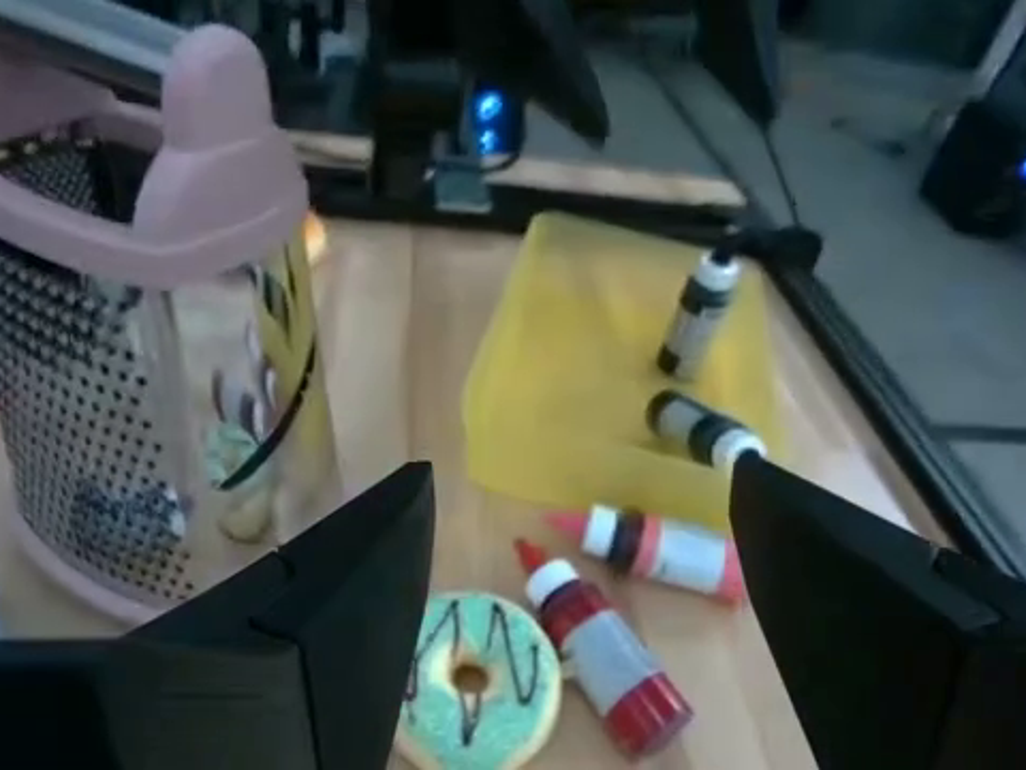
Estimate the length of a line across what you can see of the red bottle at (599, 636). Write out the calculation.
Real span ≈ 3.0 cm
Edge pixels: (570, 658), (622, 621)
Span in the image = √((622 − 570)² + (658 − 621)²) = 64 px
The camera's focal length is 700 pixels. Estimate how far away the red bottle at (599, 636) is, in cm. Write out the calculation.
Depth = focal length × real span ÷ span in the image = 700 × 3.0 ÷ 64 = 32.8 cm
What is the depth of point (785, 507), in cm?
8.8
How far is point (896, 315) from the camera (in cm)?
248.4
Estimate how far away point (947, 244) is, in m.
3.06
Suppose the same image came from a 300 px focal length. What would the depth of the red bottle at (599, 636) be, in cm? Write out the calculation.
Depth = focal length × real span ÷ span in the image = 300 × 3.0 ÷ 64 = 14.1 cm
